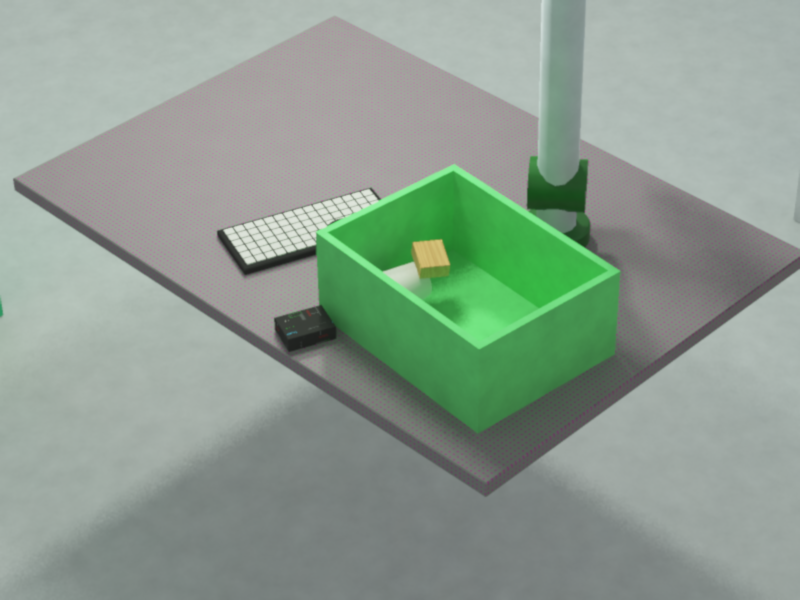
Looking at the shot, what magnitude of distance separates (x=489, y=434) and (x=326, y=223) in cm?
61.0

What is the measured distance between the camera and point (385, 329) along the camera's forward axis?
3339 millimetres

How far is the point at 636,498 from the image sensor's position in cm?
416.2

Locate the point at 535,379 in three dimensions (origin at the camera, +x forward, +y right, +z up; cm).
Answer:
(328.1, 21.4, -12.6)

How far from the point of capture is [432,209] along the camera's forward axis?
3.535m

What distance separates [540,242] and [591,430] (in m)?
1.001

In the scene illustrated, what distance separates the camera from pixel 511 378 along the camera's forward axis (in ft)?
10.615

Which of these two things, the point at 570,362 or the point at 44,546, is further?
the point at 44,546

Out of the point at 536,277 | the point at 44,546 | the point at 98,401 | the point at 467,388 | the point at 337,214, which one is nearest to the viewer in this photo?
the point at 467,388

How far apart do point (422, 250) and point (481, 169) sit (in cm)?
42.3

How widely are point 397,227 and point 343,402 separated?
0.336 m

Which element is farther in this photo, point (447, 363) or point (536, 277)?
point (536, 277)

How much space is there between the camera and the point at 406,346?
10.855 feet

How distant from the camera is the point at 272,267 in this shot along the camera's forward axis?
3.595m

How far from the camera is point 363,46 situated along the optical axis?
4.177 m

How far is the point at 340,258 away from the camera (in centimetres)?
335.8

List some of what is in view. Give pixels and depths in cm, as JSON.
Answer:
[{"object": "block", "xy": [430, 259], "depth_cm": 343.6}]

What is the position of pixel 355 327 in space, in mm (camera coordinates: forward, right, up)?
(3413, -73, -45)
